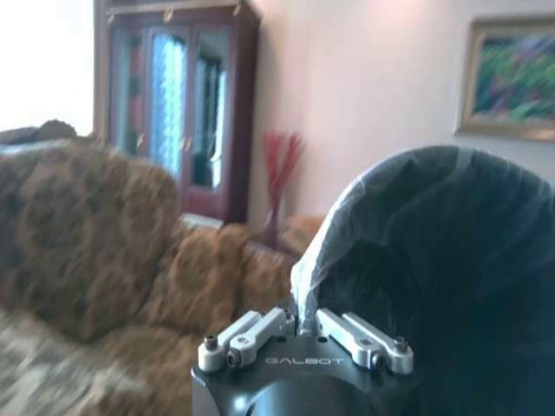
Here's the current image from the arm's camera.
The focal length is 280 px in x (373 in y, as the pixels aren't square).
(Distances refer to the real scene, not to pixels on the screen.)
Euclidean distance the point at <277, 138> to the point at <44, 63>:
2.14 meters
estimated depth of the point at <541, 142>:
2.01 meters
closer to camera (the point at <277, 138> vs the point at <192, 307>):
the point at <192, 307>
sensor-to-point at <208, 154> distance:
2.57 meters
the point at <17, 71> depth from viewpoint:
2.37 meters
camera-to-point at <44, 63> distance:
2.49 meters
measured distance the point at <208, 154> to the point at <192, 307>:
1.58 meters
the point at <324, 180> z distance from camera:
2.56 meters
